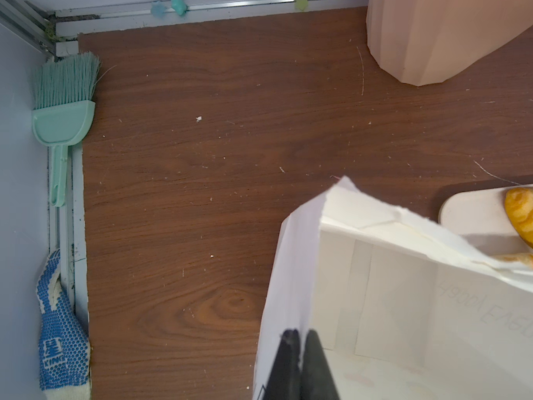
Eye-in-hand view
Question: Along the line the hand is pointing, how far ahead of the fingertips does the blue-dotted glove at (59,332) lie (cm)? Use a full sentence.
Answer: In the gripper's forward direction, the gap from the tips to the blue-dotted glove at (59,332) measures 15.1 cm.

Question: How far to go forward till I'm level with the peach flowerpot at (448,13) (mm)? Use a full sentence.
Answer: Only counting the approach direction, the peach flowerpot at (448,13) is forward of the fingertip plane by 208 mm.

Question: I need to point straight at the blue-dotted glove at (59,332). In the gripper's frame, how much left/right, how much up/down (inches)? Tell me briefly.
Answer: Go 11.8 in left and 8.7 in down.

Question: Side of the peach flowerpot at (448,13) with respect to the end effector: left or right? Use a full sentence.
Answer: Relative to my fingers, the peach flowerpot at (448,13) is on my right.

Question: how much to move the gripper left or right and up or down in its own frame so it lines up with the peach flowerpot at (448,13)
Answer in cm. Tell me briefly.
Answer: Move 13.6 cm right and 10.7 cm up.

